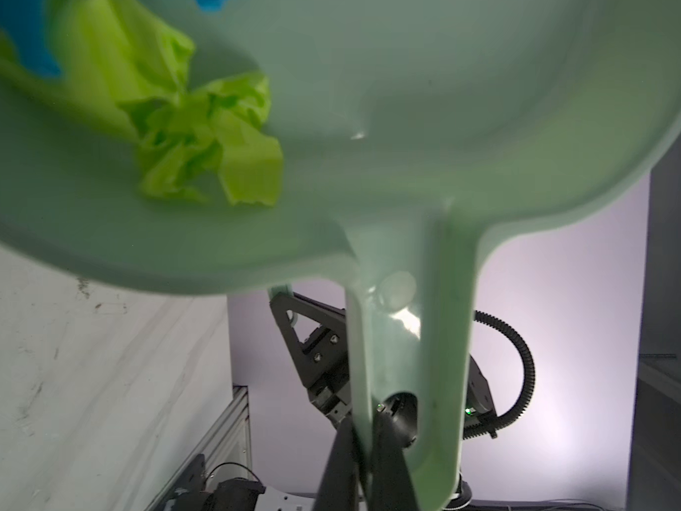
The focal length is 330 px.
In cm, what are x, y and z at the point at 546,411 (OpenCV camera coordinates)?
(48.9, 34.3, 76.6)

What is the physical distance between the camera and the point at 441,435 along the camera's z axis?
90mm

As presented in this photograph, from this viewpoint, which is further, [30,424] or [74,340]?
[74,340]

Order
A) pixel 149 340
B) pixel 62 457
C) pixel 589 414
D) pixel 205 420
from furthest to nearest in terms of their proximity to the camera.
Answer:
pixel 589 414, pixel 205 420, pixel 149 340, pixel 62 457

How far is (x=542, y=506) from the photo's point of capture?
2.611 feet

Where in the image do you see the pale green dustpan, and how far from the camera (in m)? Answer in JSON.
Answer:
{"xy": [467, 82], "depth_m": 0.072}

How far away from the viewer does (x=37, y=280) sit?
0.369 meters

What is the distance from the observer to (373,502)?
0.070 metres

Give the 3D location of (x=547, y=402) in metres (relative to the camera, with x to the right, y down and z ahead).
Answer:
(0.490, 0.324, 0.763)

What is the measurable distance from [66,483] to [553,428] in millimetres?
900

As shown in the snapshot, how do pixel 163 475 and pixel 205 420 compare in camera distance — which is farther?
pixel 205 420

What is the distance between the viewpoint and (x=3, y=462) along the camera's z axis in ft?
1.119

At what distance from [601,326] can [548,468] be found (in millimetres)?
348

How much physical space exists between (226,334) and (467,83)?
778 mm

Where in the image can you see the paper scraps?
[204,138]

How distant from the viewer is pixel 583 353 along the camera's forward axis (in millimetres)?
736

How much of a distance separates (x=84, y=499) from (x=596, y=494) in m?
1.017

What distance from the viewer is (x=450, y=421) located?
3.43 inches

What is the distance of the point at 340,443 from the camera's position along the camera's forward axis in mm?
83
